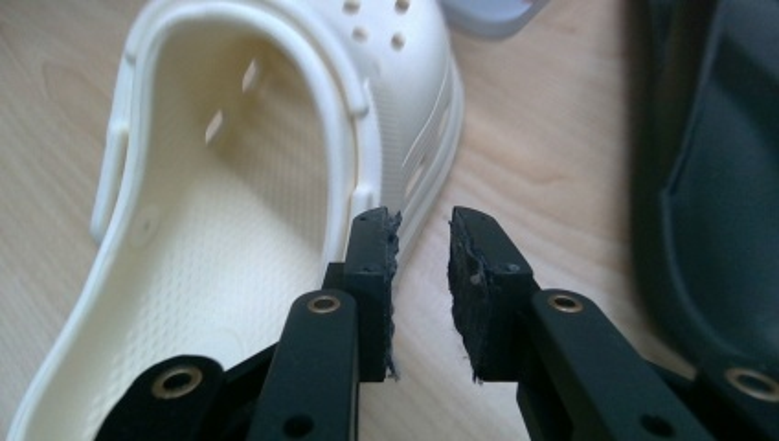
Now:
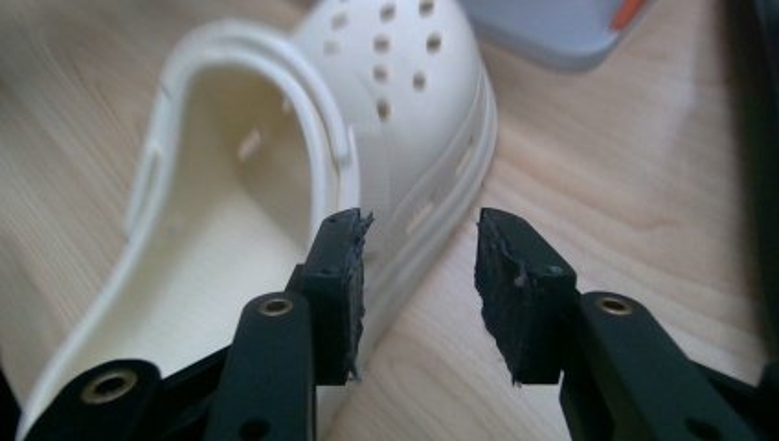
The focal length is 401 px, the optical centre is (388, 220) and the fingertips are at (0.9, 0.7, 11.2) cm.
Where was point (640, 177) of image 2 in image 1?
[541, 136]
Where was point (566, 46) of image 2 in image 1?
[484, 13]
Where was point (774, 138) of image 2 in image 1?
[651, 102]
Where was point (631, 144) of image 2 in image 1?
[535, 106]
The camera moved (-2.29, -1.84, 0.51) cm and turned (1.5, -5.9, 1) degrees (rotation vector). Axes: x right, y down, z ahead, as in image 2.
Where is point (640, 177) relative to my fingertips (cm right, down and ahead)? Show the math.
In image 1: (541, 136)
Lens distortion: small
With the camera's turn undone = (541, 136) rotated by (-1.5, 5.9, -1) degrees = (588, 140)
Shift in x = 588 - 640 = -52 px
Pixels from centre = 588 - 388 = 200 px
Depth = (focal length × move right - pixels from centre × move ahead) / shift = (401 × (-2.29) - 200 × 0.51) / (-52) = (-918.29 - 102) / (-52) = -1020.29 / (-52) = 19.6 cm
Right of the camera = (x - centre x) × depth / focal length = (640 - 388) × 19.6 / 401 = 12.3 cm
Down from the camera = (y - centre y) × depth / focal length = (177 - 220) × 19.6 / 401 = -2.1 cm
From the fingertips = (right, down, depth) - fingertips = (12.3, -2.1, 19.6) - (0.9, 0.7, 11.2) = (11.4, -2.8, 8.4) cm
Would the fingertips close on that exact spot? no
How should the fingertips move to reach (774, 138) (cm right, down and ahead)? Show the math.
In image 1: (651, 102)
Lens distortion: small
With the camera's turn undone = (651, 102) rotated by (-1.5, 5.9, -1) degrees = (710, 99)
Shift in x = 710 - 774 = -64 px
Pixels from centre = 710 - 388 = 322 px
Depth = (focal length × move right - pixels from centre × move ahead) / shift = (401 × (-2.29) - 322 × 0.51) / (-64) = (-918.29 - 164.22) / (-64) = -1082.51 / (-64) = 16.9 cm
Right of the camera = (x - centre x) × depth / focal length = (774 - 388) × 16.9 / 401 = 16.3 cm
Down from the camera = (y - centre y) × depth / focal length = (138 - 220) × 16.9 / 401 = -3.5 cm
From the fingertips = (right, down, depth) - fingertips = (16.3, -3.5, 16.9) - (0.9, 0.7, 11.2) = (15.4, -4.2, 5.7) cm
Would the fingertips close on that exact spot? no
